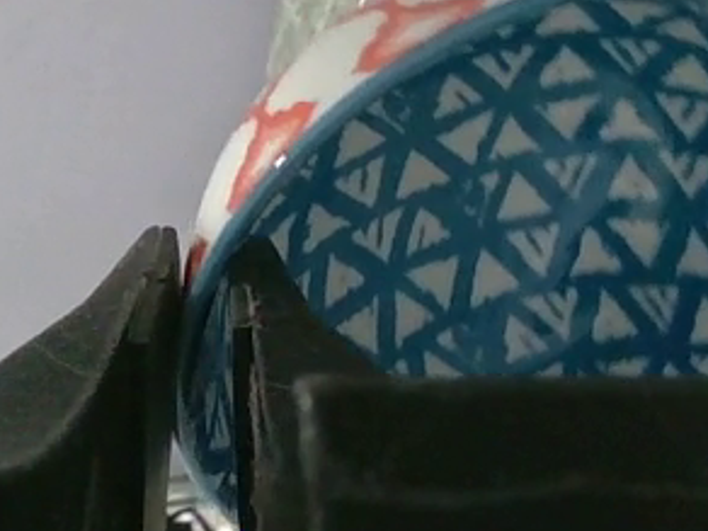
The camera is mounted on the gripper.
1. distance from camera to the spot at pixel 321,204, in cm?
17.2
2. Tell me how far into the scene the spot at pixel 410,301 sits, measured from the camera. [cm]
18.8
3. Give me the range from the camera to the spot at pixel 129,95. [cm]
63.9
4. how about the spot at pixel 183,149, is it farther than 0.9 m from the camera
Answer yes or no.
No.
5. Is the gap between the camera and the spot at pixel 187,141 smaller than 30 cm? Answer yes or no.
No.
